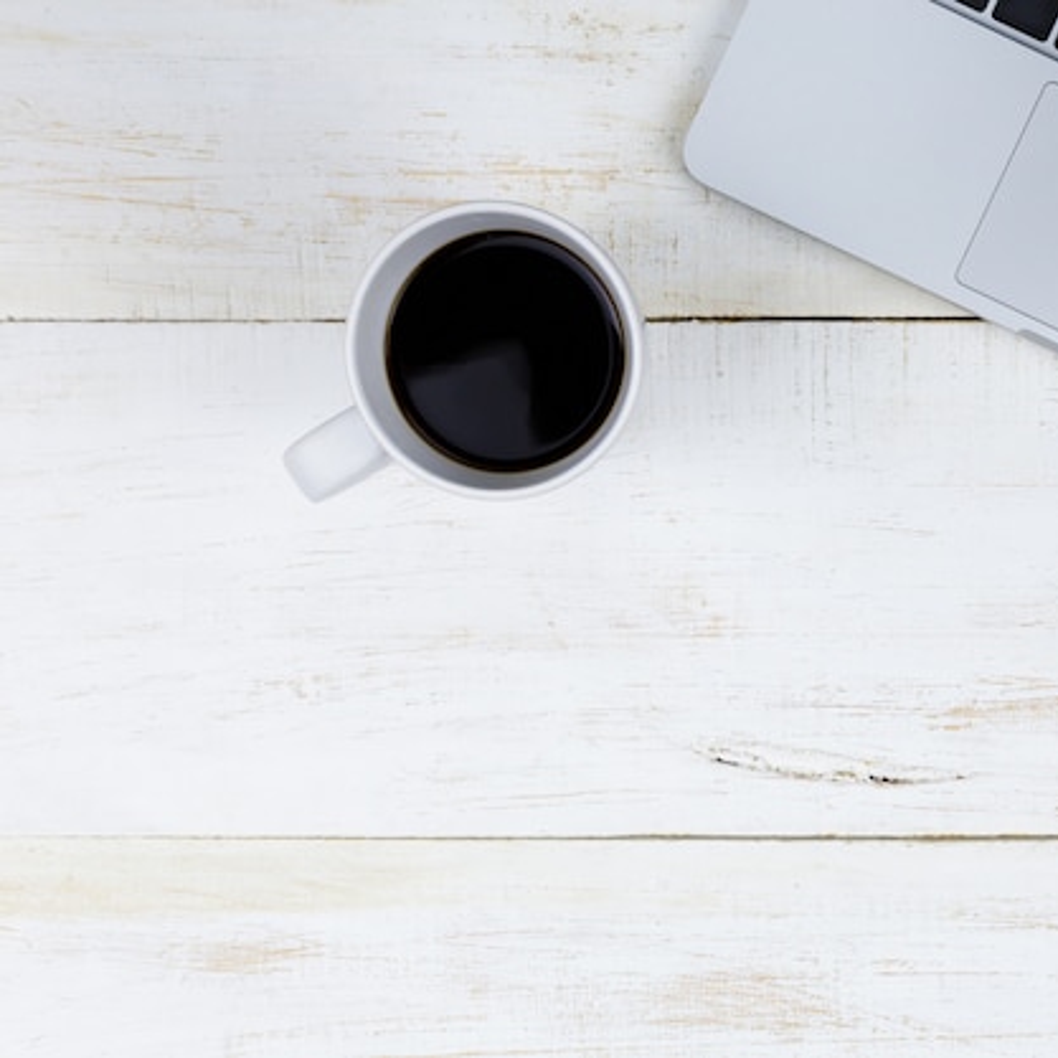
Prompt: What's the actual width across the mug handle?
Response: ~0.027 metres

Prompt: If I'm looking through this camera, how far away is the mug handle?
Response: ~0.639 metres

